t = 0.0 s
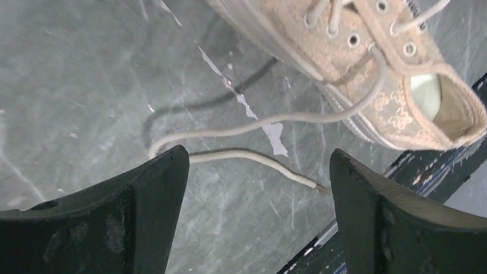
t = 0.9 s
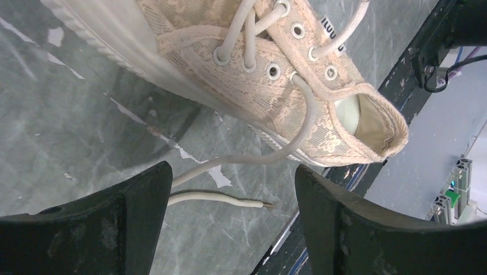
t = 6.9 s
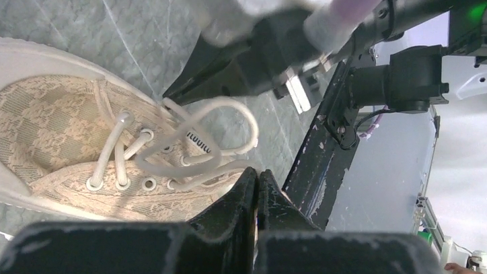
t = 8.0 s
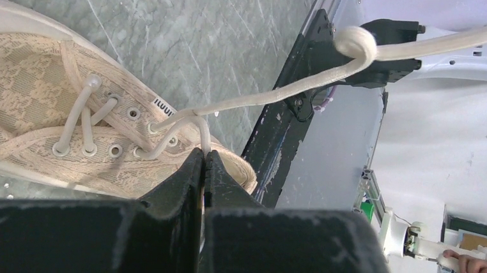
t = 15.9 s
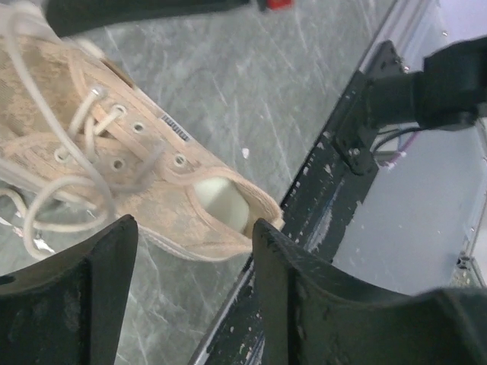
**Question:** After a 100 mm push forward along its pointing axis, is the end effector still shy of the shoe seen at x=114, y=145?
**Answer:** No

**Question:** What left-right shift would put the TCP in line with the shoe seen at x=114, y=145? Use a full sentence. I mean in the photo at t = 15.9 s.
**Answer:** Measured left/right from the fingertips, the shoe seen at x=114, y=145 sits 50 mm to the left.

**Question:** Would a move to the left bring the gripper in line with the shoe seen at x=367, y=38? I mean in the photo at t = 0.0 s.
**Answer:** No

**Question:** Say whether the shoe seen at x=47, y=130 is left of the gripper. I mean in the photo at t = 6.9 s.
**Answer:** Yes

